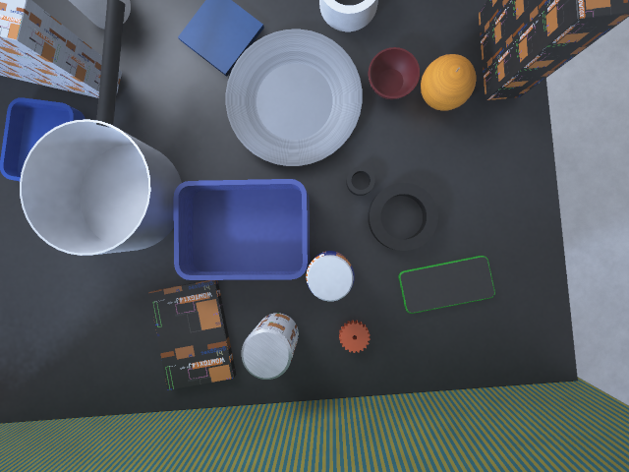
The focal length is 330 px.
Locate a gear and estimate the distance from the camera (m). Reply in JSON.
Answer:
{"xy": [358, 339], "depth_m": 0.568}

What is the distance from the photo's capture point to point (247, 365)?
1.585 feet

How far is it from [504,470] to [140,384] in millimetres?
576

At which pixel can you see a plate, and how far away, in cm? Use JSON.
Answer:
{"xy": [294, 97], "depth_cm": 58.8}

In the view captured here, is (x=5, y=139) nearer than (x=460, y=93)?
No

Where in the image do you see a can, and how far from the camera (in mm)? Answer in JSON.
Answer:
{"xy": [270, 346], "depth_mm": 482}

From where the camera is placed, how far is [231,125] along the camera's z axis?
577mm

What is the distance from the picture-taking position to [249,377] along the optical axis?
1.949 ft

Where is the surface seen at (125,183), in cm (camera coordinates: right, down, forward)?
(-34.1, -9.5, 60.3)

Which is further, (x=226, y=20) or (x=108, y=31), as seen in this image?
(x=226, y=20)

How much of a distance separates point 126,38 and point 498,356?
867mm

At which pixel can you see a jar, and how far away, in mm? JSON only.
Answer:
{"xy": [330, 276], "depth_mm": 486}

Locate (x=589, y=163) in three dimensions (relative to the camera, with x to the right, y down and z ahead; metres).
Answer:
(1.058, -0.278, 1.289)

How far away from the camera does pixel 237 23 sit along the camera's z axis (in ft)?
1.931

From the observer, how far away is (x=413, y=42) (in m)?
0.583

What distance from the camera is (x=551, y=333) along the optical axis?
569 millimetres

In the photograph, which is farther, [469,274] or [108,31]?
[469,274]

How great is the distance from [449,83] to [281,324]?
17.73 inches

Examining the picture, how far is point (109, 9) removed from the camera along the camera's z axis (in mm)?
462

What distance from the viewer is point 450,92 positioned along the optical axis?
0.513 metres

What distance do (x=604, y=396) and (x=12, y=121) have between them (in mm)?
1080
